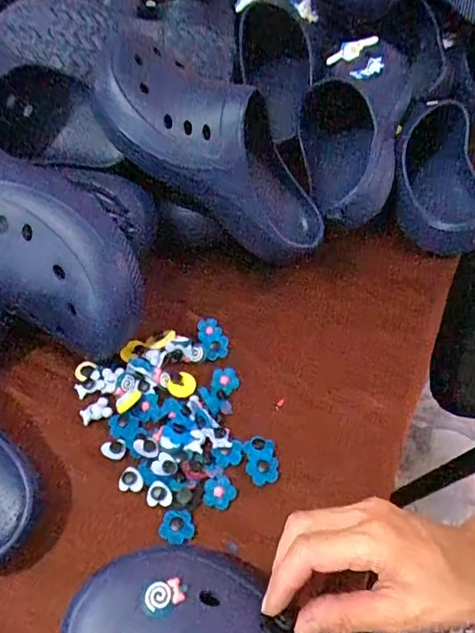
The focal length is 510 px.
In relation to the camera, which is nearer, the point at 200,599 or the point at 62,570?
the point at 200,599

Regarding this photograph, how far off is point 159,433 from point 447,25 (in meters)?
0.756

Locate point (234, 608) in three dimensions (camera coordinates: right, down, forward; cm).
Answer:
(-0.2, 16.7, 29.1)

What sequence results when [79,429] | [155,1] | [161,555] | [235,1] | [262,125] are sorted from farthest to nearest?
1. [155,1]
2. [235,1]
3. [262,125]
4. [79,429]
5. [161,555]

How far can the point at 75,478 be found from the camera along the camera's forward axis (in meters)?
0.411

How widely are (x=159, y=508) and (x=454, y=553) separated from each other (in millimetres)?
207

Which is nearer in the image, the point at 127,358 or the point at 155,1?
the point at 127,358

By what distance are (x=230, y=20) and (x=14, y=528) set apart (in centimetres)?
70.9

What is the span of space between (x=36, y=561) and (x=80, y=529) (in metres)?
0.036

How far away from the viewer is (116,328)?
0.464m

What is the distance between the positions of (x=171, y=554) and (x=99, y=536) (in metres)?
0.098

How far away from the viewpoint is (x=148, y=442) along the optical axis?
0.414 metres

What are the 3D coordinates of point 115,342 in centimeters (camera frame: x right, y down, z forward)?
(-11.3, 2.4, 46.9)

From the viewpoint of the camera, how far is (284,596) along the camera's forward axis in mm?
278

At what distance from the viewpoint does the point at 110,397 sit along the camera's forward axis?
45.3 centimetres

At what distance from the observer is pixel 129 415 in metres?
0.438

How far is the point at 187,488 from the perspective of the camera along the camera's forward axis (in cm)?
39.2

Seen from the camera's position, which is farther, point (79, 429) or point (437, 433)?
point (437, 433)

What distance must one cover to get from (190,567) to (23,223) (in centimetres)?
29.6

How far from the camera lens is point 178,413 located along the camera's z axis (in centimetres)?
41.9

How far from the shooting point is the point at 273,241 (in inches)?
21.18

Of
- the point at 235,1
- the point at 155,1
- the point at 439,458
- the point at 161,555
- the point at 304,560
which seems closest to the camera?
the point at 304,560

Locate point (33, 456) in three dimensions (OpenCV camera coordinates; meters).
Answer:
(-0.171, 0.117, 0.426)
